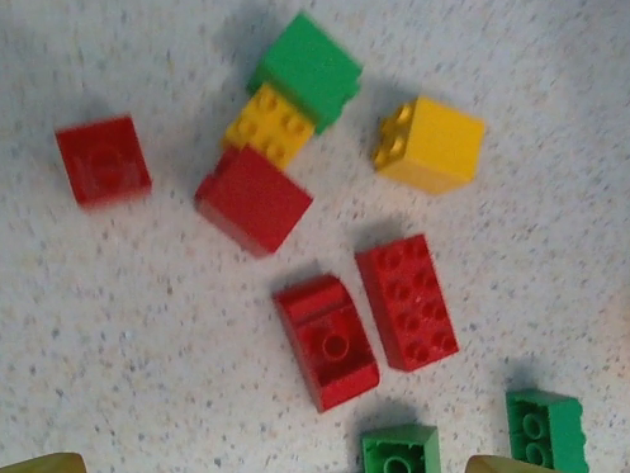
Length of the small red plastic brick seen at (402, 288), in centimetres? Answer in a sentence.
The length of the small red plastic brick seen at (402, 288) is about 6.2cm.
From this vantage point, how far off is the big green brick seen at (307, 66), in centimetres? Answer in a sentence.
The z-distance from the camera to the big green brick seen at (307, 66) is 21.7cm.
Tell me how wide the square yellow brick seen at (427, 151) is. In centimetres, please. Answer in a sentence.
The estimated width of the square yellow brick seen at (427, 151) is 5.1cm.
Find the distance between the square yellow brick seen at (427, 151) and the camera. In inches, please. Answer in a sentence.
The square yellow brick seen at (427, 151) is at a depth of 9.1in.
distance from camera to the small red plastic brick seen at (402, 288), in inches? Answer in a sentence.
The distance from the camera to the small red plastic brick seen at (402, 288) is 9.5in.
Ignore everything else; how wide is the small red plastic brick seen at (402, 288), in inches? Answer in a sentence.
To grasp the small red plastic brick seen at (402, 288), the gripper must open about 1.4in.
